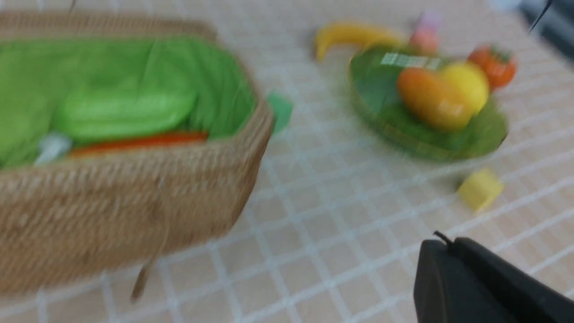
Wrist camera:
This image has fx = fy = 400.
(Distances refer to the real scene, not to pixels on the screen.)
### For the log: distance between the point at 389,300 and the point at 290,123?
roughly 25.3 cm

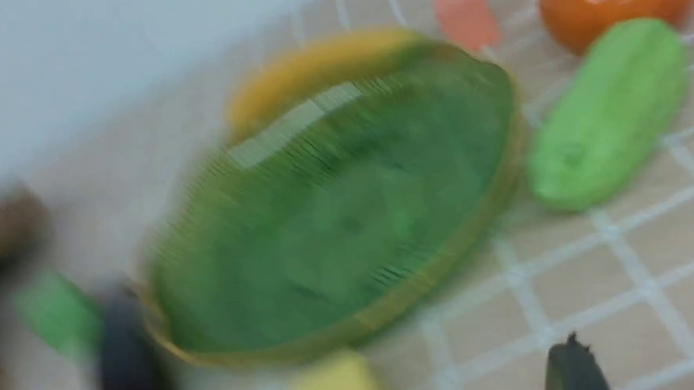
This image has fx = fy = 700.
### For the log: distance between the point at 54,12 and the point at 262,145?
roughly 34.4 cm

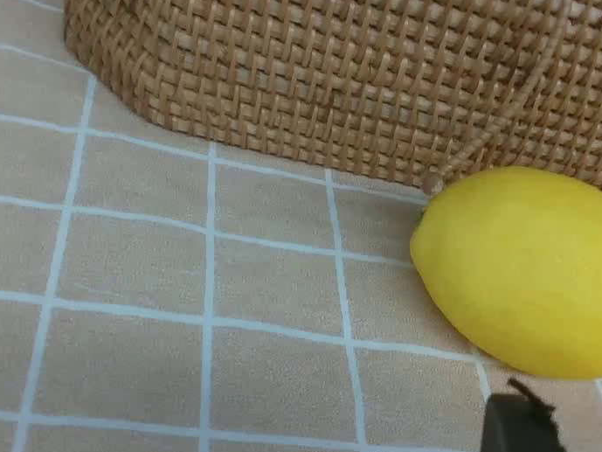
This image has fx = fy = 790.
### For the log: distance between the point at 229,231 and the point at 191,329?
roughly 4.7 cm

